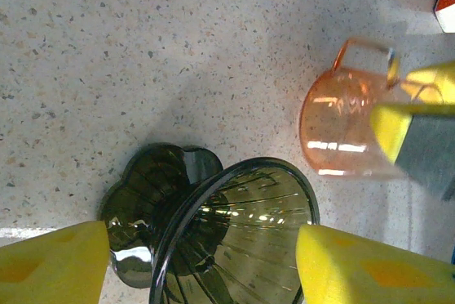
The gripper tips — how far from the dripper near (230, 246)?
About 4.6 in from the dripper near (230, 246).
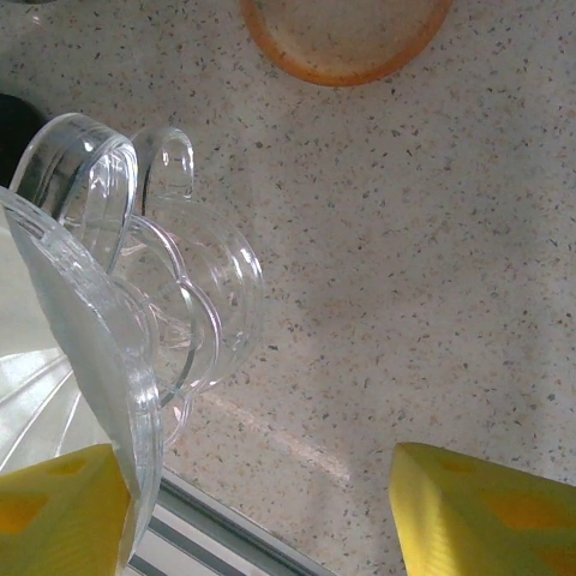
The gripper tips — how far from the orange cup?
About 8.9 in from the orange cup.
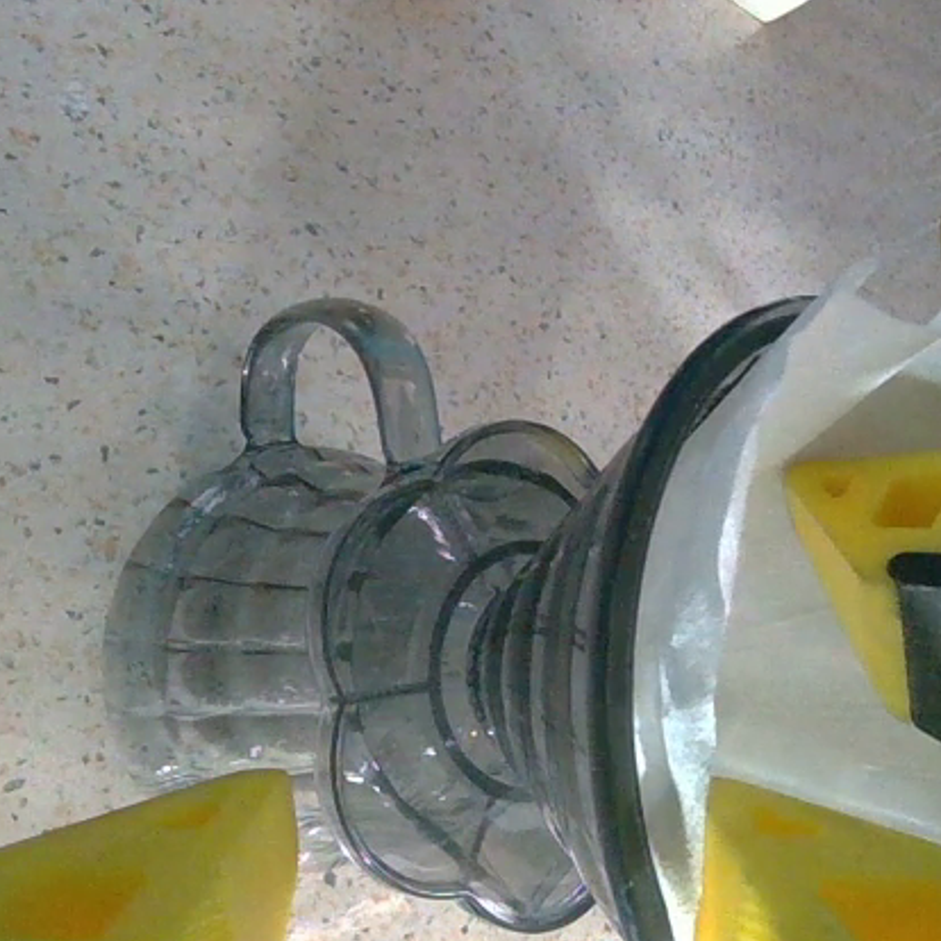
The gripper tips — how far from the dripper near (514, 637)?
About 1.5 in from the dripper near (514, 637).
